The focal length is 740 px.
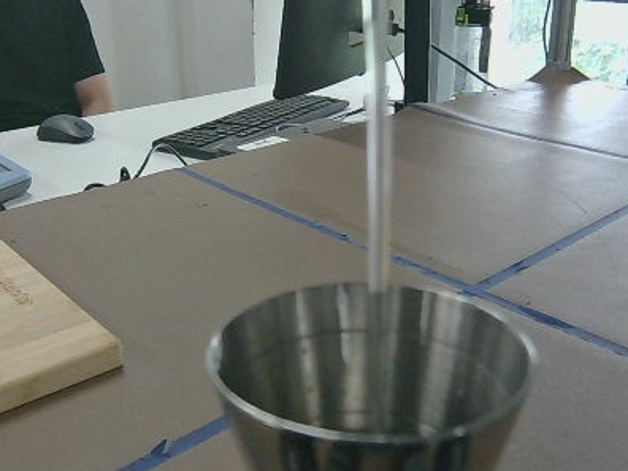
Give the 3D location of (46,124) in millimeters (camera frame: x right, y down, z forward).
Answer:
(-480, -199, 1309)

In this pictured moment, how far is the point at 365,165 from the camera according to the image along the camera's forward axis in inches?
32.60

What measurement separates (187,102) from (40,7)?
1.348 ft

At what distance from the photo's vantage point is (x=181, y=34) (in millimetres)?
2590

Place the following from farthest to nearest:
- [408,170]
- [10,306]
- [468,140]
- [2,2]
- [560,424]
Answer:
1. [2,2]
2. [468,140]
3. [408,170]
4. [10,306]
5. [560,424]

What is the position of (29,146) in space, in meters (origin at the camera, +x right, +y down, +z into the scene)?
(-0.491, -0.153, 1.258)

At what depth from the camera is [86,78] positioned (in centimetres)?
169.9

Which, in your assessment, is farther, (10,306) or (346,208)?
(346,208)

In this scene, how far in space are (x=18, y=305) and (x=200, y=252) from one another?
162 millimetres

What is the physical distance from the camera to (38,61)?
163.0cm

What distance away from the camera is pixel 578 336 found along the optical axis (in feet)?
1.605

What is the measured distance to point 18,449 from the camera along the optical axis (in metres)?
0.383

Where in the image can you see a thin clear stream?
(378, 51)

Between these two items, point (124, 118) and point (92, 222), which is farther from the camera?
point (124, 118)

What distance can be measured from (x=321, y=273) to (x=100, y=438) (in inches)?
9.09

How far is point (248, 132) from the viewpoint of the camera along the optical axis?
4.157 feet

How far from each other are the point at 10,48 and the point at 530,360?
5.326ft

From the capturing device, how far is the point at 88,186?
1041mm
